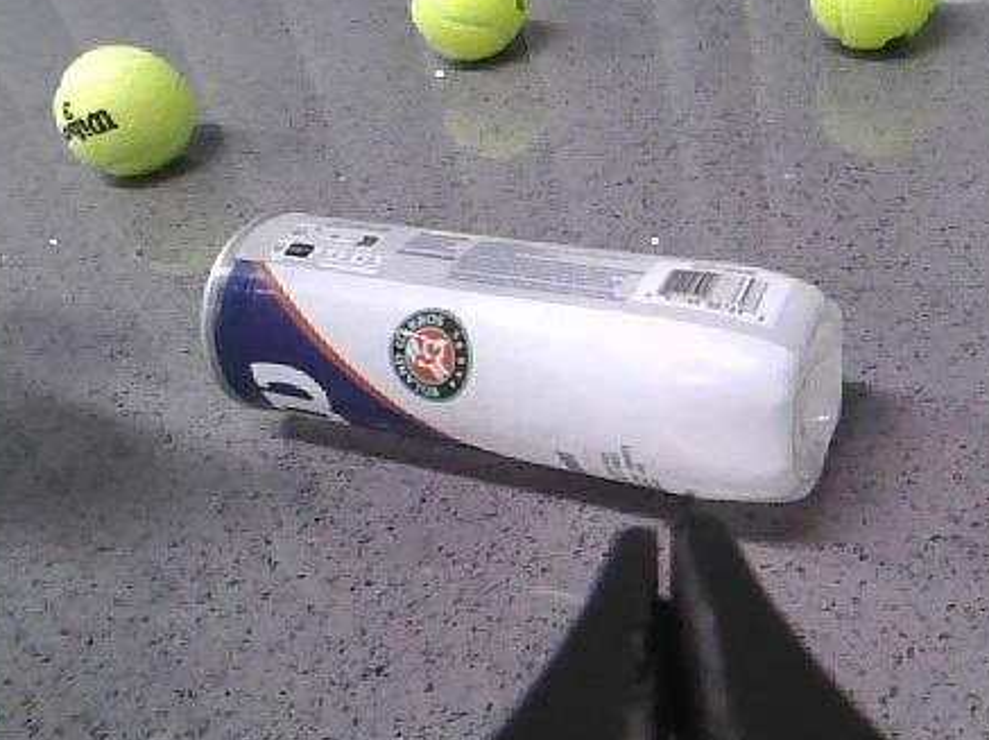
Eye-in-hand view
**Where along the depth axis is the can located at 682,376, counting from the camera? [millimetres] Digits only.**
312

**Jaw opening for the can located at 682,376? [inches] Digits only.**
2.7

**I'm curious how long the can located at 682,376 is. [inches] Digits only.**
8.3

